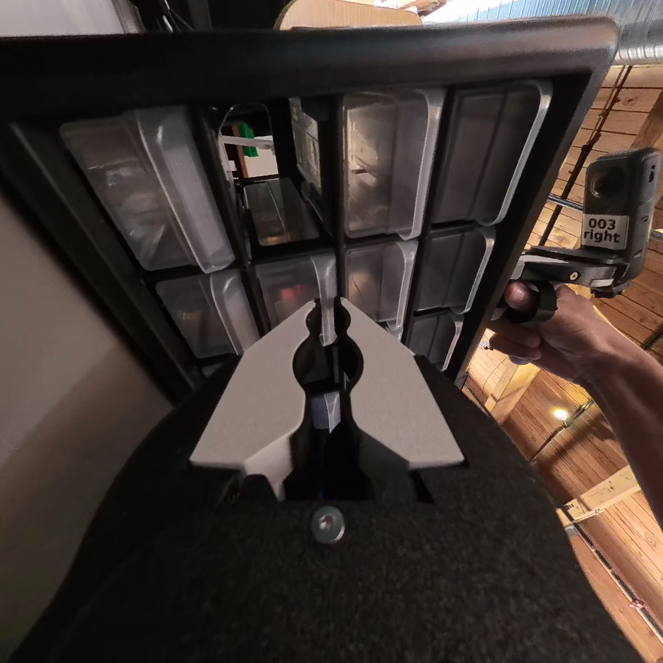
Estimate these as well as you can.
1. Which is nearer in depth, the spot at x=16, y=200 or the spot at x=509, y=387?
spot at x=16, y=200
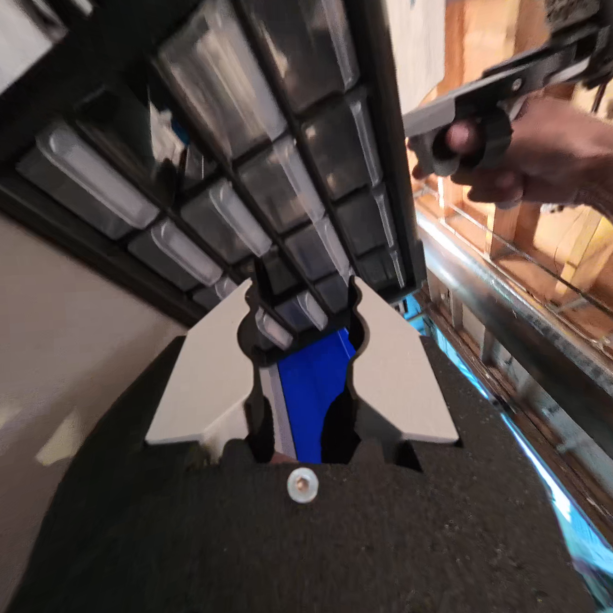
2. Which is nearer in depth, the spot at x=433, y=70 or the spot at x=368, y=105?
spot at x=368, y=105
